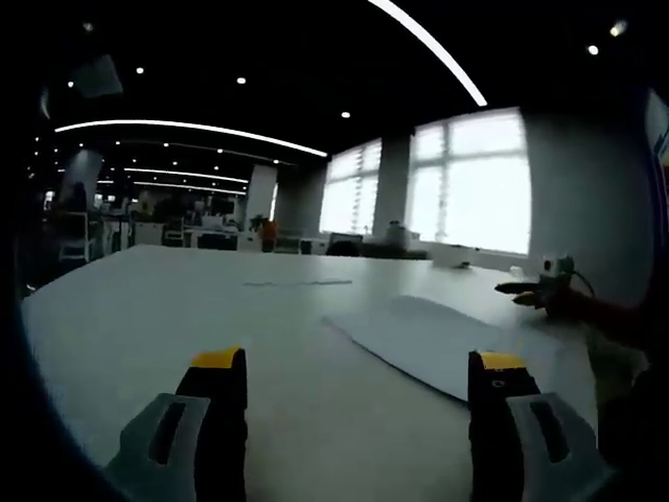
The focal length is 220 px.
Of the two, the surface at (272, 426) and the surface at (345, 312), which is closest to the camera?
surface at (272, 426)
What's the depth to the surface at (523, 344), in cm? Leave out the unit.
24.8
Judge whether the surface at (467, 420) lies more than 6 centimeters away from the camera. Return a boolean.
True
What's the depth to the surface at (279, 415), in cm? Leave out the unit.
12.2
